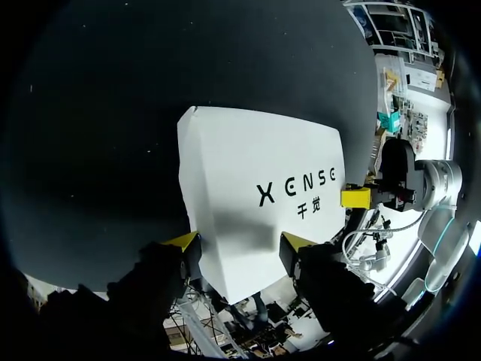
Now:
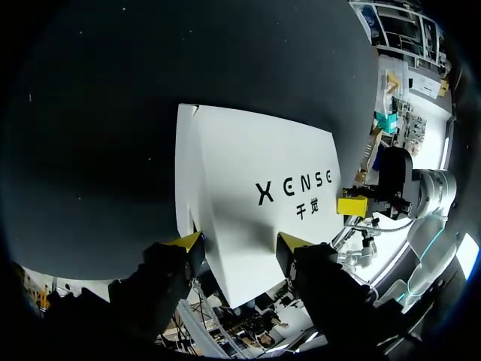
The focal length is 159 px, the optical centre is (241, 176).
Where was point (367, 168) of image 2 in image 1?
[374, 171]
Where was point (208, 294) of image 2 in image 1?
[219, 309]
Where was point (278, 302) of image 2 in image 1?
[291, 314]
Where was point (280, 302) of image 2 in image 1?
[293, 314]
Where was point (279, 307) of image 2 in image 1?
[293, 319]
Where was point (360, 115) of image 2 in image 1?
[363, 112]
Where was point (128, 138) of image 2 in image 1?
[126, 137]
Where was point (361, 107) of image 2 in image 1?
[364, 104]
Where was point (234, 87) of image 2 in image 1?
[234, 84]
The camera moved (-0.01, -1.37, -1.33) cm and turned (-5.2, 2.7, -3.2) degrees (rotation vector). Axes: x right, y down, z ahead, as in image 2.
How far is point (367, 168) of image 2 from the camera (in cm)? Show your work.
Same point in image 1: (374, 171)
Lens distortion: too large to triangulate
Depth ≈ 96.5 cm
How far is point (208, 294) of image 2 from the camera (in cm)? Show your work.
Same point in image 1: (219, 309)
Lens distortion: too large to triangulate
Depth ≈ 87.9 cm
